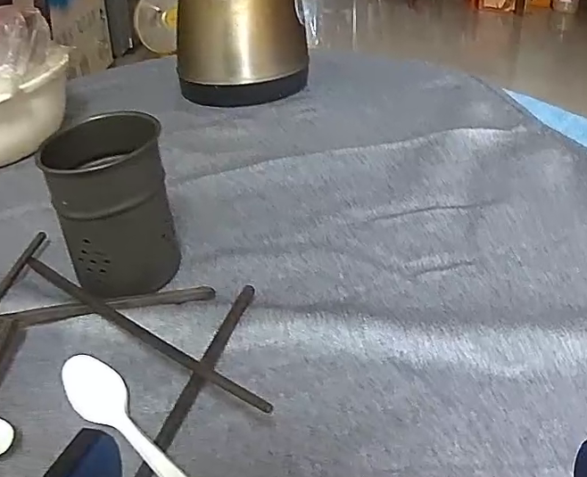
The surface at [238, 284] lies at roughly 35.9 cm from the camera.
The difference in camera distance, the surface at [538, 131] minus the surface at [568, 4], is -319.8 cm.
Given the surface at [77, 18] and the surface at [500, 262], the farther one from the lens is the surface at [77, 18].
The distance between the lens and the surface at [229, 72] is 58.5 cm.
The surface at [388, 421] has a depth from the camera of 26.8 cm.
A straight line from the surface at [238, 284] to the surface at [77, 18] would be 227.9 cm long.
